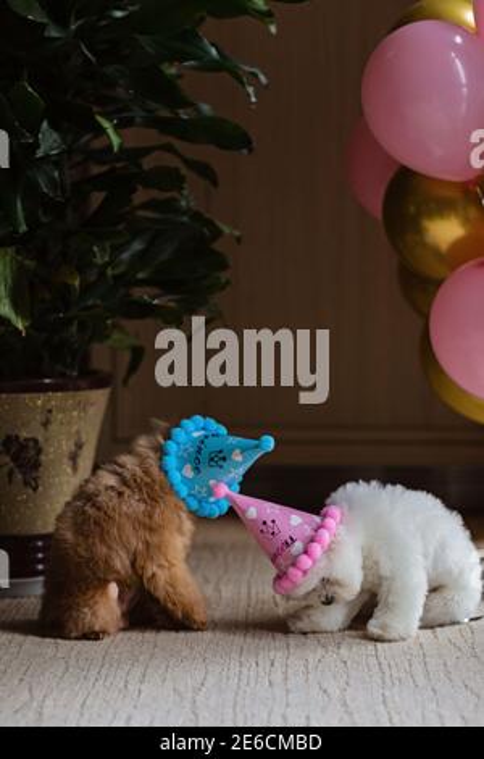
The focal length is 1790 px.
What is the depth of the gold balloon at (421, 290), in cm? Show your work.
Opposite edges: (397, 265), (438, 287)
Actual size ≈ 7.0 cm
Size in the image = √((438 - 397)² + (287 - 265)²) = 47 px
Depth = focal length × actual size / size in the image = 1790 × 7.0 / 47 = 266.6 cm
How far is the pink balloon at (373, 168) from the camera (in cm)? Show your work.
Opposite edges: (361, 118), (379, 218)
Actual size ≈ 15.7 cm
Size in the image = √((379 - 361)² + (218 - 118)²) = 102 px
Depth = focal length × actual size / size in the image = 1790 × 15.7 / 102 = 275.5 cm
